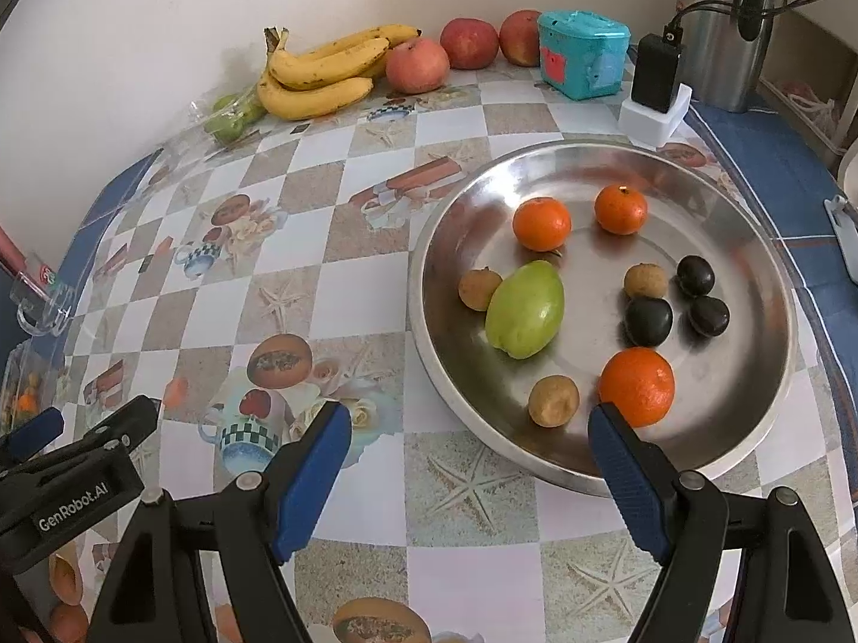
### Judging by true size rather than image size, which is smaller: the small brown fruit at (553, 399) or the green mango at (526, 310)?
small brown fruit

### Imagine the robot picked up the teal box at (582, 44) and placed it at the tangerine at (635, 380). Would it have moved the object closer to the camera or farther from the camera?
closer

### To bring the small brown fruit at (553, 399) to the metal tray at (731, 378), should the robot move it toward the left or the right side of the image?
right

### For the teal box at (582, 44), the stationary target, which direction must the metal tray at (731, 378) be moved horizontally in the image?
left

